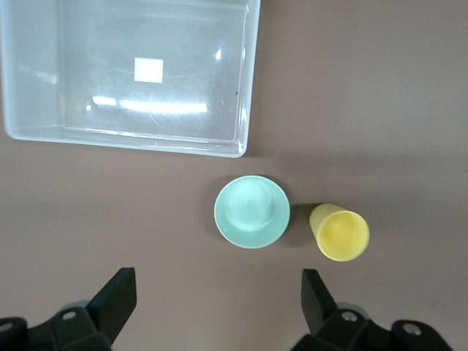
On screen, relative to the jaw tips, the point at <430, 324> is lower.
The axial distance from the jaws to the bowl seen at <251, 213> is 13 in.
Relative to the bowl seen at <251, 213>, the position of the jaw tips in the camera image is lower.
